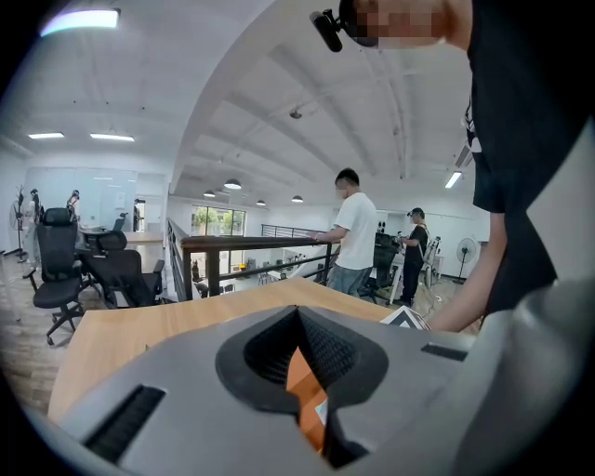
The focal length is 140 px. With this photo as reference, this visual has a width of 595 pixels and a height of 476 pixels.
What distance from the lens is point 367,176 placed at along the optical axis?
5388mm

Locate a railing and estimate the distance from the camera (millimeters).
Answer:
(231, 243), 793 millimeters

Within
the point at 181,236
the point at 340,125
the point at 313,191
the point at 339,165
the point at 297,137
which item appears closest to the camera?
the point at 181,236

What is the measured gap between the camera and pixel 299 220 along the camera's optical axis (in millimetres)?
6868

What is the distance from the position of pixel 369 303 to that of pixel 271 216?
6.906 m

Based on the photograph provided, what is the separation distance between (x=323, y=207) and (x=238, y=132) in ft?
15.181

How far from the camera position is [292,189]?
7218mm

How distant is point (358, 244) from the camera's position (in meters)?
1.249

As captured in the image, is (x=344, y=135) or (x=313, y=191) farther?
(x=313, y=191)

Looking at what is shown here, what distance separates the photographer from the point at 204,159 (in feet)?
14.033

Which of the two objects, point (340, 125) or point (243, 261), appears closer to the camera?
point (340, 125)

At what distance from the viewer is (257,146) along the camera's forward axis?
13.741 feet

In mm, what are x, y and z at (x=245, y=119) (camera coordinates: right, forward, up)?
(-1322, 2840, 3044)

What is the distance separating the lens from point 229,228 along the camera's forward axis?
20.754 ft

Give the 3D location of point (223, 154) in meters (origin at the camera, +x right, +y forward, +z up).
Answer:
(-2.703, 4.344, 3.050)

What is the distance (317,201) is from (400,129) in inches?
182.38

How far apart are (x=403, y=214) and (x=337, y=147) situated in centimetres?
380.5

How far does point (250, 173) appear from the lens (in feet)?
18.680
